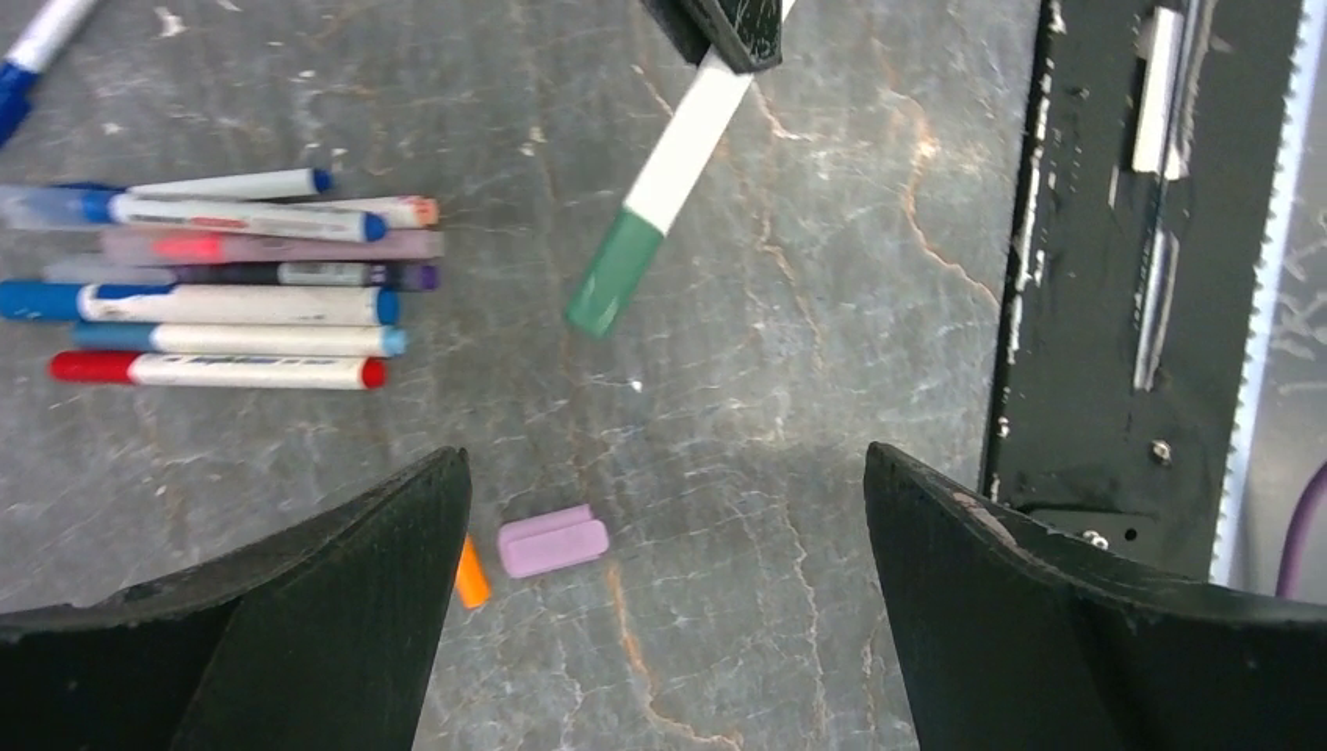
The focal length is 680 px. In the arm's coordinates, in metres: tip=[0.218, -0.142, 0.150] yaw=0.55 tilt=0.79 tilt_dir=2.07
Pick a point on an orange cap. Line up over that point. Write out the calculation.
Orange cap: pixel (471, 585)
Going straight down, the gripper lands at: (652, 390)
Gap right in the picture ~ -0.077 m
Gap up in the picture ~ -0.080 m
Picture right, in the arm's axes = (cos(yaw), sin(yaw)) = (cos(0.55), sin(0.55)) = (0.853, 0.523)
Picture up, in the arm's axes = (-sin(yaw), cos(yaw)) = (-0.523, 0.853)
Move = gap right * picture right + gap up * picture up = -0.077 * (0.853, 0.523) + (-0.080) * (-0.523, 0.853) = (-0.024, -0.109) m
New position = tip + move = (0.218, -0.142) + (-0.024, -0.109) = (0.194, -0.251) m
Length of the move = sqrt((-0.024)**2 + (-0.109)**2) = 0.112 m
Lined up before moving (within 0.02 m)? 0.112 >= 0.02, so no
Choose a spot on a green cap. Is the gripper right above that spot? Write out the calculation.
Green cap: pixel (623, 257)
Going straight down, the gripper lands at: (652, 390)
Gap right in the picture ~ -0.009 m
Gap up in the picture ~ 0.047 m
Picture right, in the arm's axes = (cos(yaw), sin(yaw)) = (cos(0.55), sin(0.55)) = (0.853, 0.523)
Picture up, in the arm's axes = (-sin(yaw), cos(yaw)) = (-0.523, 0.853)
Move = gap right * picture right + gap up * picture up = -0.009 * (0.853, 0.523) + 0.047 * (-0.523, 0.853) = (-0.032, 0.035) m
New position = tip + move = (0.218, -0.142) + (-0.032, 0.035) = (0.186, -0.107) m
Length of the move = sqrt((-0.032)**2 + 0.035**2) = 0.047 m
Lined up (within 0.02 m)? 0.047 >= 0.02, so no
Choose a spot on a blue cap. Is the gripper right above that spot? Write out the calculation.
Blue cap: pixel (35, 301)
Going straight down, the gripper lands at: (652, 390)
Gap right in the picture ~ -0.230 m
Gap up in the picture ~ 0.040 m
Picture right, in the arm's axes = (cos(yaw), sin(yaw)) = (cos(0.55), sin(0.55)) = (0.853, 0.523)
Picture up, in the arm's axes = (-sin(yaw), cos(yaw)) = (-0.523, 0.853)
Move = gap right * picture right + gap up * picture up = -0.230 * (0.853, 0.523) + 0.040 * (-0.523, 0.853) = (-0.217, -0.086) m
New position = tip + move = (0.218, -0.142) + (-0.217, -0.086) = (0.001, -0.228) m
Length of the move = sqrt((-0.217)**2 + (-0.086)**2) = 0.233 m
Lined up (within 0.02 m)? 0.233 >= 0.02, so no
